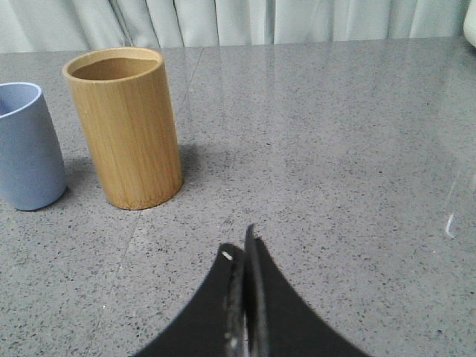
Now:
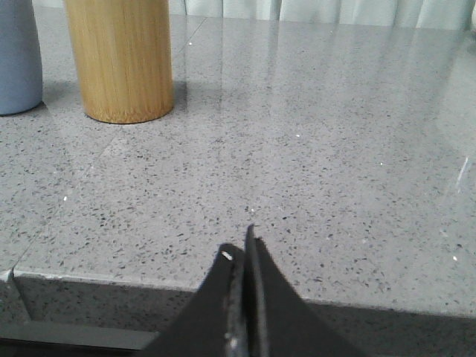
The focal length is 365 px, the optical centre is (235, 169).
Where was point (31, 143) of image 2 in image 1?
[65, 242]
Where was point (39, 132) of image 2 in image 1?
[69, 227]
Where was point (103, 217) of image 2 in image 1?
[137, 326]
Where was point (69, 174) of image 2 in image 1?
[103, 278]
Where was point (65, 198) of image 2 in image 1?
[103, 307]
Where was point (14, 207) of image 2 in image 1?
[63, 322]
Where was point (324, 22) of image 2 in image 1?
[318, 42]
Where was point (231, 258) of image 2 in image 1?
on the gripper
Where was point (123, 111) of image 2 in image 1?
[140, 199]
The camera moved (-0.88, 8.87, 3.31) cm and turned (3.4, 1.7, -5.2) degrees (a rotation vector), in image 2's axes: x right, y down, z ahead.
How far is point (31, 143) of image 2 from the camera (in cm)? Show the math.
Same point in image 1: (65, 242)
Lens distortion: small
Without the rotation = (65, 242) rotated by (-3.4, -1.7, 5.2) degrees = (42, 249)
Shift in y = 249 − 143 = 106 px
Pixels from centre = 249 − 169 = 80 px
Depth = (focal length × move down − pixels from centre × move ahead) / shift = (365 × 8.87 − 80 × 3.31) / 106 = (3237.55 − 264.8) / 106 = 2972.75 / 106 = 28.0 cm
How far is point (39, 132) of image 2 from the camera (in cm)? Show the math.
Same point in image 1: (69, 227)
Lens distortion: small
Without the rotation = (69, 227) rotated by (-3.4, -1.7, 5.2) degrees = (48, 234)
Shift in y = 234 − 132 = 102 px
Pixels from centre = 234 − 169 = 65 px
Depth = (focal length × move down − pixels from centre × move ahead) / shift = (365 × 8.87 − 65 × 3.31) / 102 = (3237.55 − 215.15) / 102 = 3022.4 / 102 = 29.6 cm
